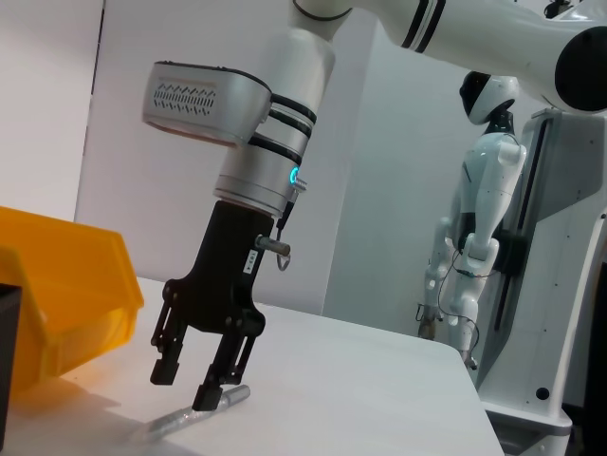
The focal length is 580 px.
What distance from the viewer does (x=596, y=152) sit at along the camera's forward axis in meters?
1.892

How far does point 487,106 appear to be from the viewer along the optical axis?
203.0 centimetres

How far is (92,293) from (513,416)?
1757mm

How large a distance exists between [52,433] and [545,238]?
1840mm

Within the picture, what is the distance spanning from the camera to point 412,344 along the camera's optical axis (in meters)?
0.785

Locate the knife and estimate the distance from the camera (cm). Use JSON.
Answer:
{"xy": [192, 413], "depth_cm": 45.3}

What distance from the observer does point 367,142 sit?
270.2 cm

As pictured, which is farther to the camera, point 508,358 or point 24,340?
point 508,358

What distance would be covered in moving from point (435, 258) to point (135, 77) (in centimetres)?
176.7

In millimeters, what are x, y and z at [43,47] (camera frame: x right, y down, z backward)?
(-320, -231, -735)

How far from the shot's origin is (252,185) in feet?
1.396

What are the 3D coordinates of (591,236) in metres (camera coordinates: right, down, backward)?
(0.963, 0.019, -1.910)

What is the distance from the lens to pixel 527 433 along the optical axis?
1934mm

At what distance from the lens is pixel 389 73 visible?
267.0 centimetres

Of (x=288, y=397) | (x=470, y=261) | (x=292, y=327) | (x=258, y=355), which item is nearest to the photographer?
(x=288, y=397)

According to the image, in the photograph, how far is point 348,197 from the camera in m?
2.728

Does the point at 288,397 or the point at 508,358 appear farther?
the point at 508,358

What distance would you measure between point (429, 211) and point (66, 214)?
2.100 meters
